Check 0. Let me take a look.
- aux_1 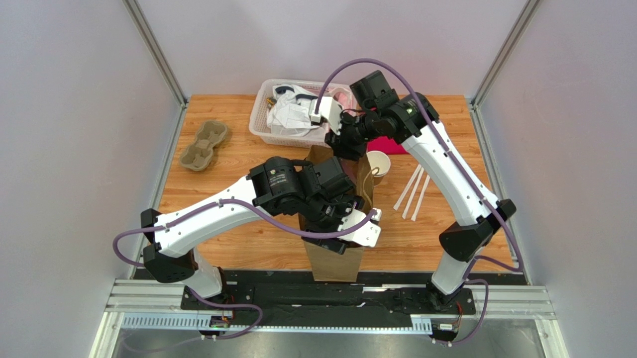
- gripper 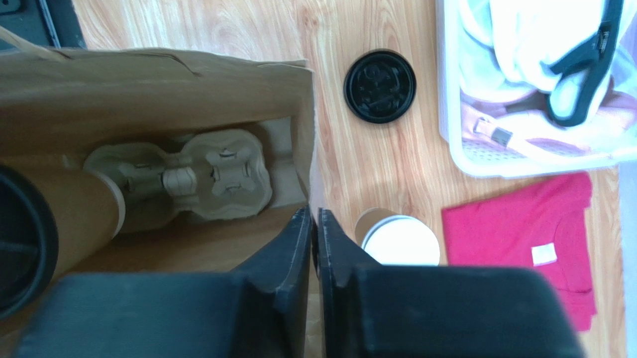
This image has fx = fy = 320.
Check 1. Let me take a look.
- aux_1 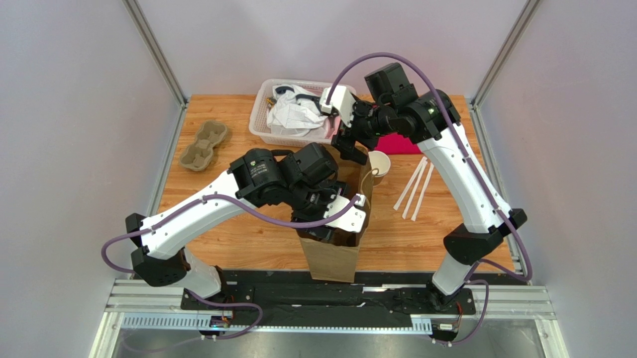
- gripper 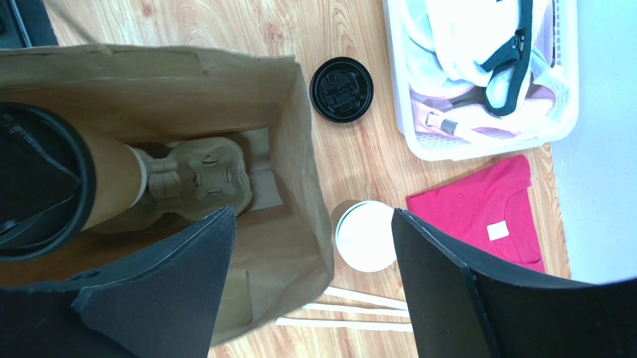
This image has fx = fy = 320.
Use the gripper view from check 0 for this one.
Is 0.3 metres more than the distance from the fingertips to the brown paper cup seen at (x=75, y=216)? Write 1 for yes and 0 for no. 1
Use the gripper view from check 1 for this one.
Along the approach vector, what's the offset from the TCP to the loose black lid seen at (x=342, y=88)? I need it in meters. 0.312 metres
